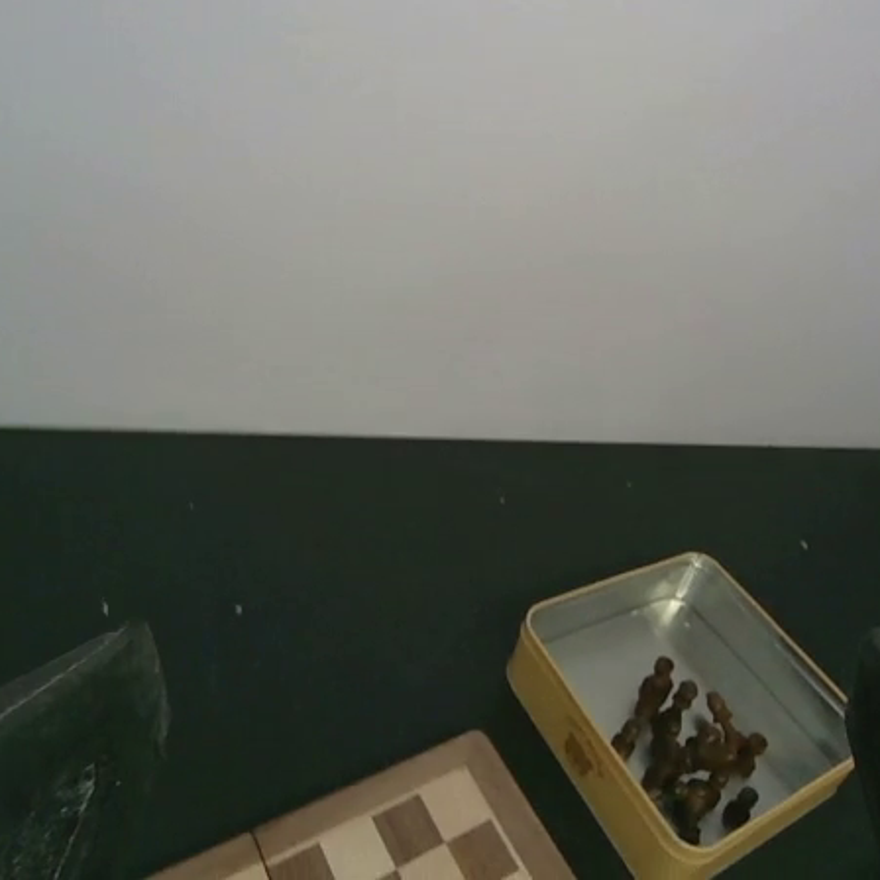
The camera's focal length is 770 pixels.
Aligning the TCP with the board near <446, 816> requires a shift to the left.
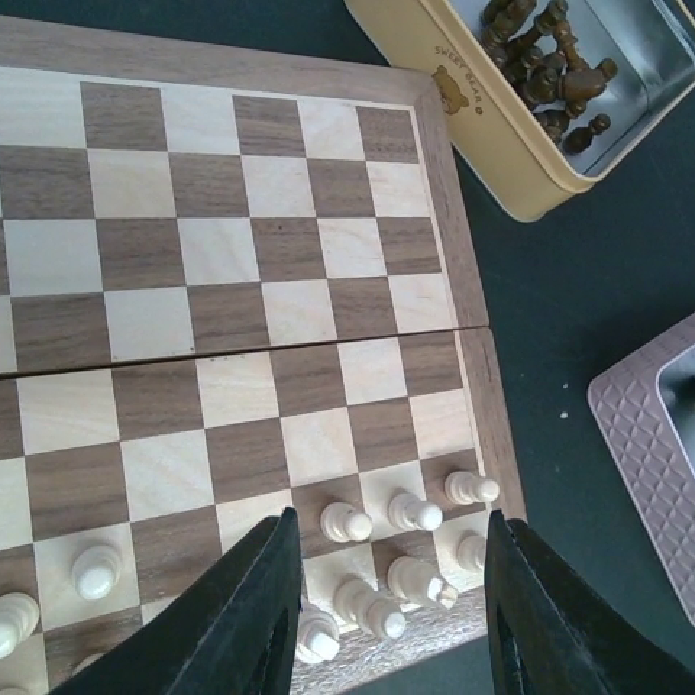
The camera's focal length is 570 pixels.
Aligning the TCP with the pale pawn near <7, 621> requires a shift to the left.
